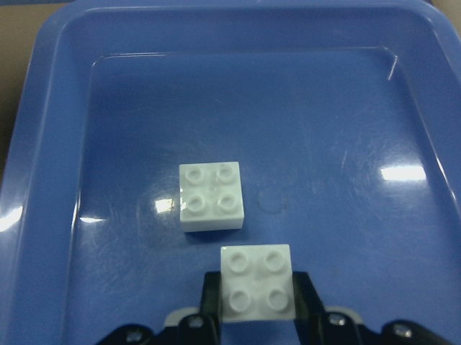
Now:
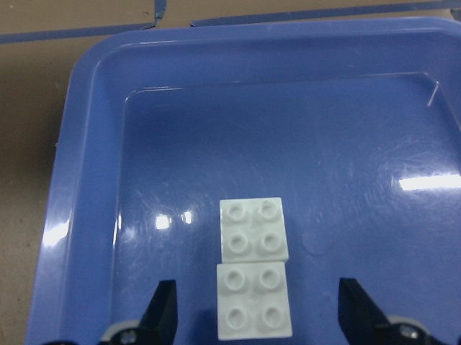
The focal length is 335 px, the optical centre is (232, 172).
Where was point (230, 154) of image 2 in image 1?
[195, 121]
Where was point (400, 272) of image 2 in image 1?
[348, 232]
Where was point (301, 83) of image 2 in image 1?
[267, 55]
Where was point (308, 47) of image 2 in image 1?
[274, 18]
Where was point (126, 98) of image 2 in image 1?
[93, 64]
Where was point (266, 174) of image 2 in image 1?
[229, 141]
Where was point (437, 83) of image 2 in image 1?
[396, 57]
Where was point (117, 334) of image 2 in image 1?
on the gripper
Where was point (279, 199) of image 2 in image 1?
[236, 163]
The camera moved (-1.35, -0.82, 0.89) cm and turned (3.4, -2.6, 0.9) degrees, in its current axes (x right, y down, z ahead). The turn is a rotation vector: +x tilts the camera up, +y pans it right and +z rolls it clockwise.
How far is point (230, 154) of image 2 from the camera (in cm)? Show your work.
Same point in image 1: (195, 121)
Lens distortion: small
Without the rotation = (195, 121) rotated by (-3.4, 2.6, -0.9) degrees = (210, 142)
Shift in x = 210 - 230 = -20 px
Pixels from centre = 210 - 232 = -22 px
Depth = (focal length * move right - pixels from centre * move ahead) / shift = (335 * (-1.35) - (-22) * 0.89) / (-20) = (-452.25 - (-19.58)) / (-20) = -432.67 / (-20) = 21.6 cm
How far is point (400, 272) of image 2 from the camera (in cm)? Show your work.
Same point in image 1: (348, 232)
Lens distortion: small
Without the rotation = (348, 232) rotated by (-3.4, 2.6, -0.9) degrees = (368, 252)
Shift in x = 368 - 400 = -32 px
Pixels from centre = 368 - 232 = 136 px
Depth = (focal length * move right - pixels from centre * move ahead) / shift = (335 * (-1.35) - 136 * 0.89) / (-32) = (-452.25 - 121.04) / (-32) = -573.29 / (-32) = 17.9 cm
